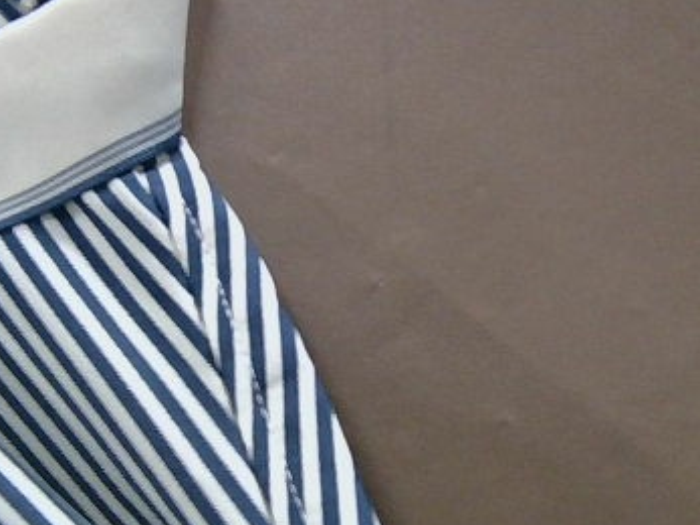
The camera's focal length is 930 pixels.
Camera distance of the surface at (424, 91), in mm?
208
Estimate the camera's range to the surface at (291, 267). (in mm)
204
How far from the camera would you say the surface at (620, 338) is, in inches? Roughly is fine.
8
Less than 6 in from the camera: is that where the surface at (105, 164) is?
no
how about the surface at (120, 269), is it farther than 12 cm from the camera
yes
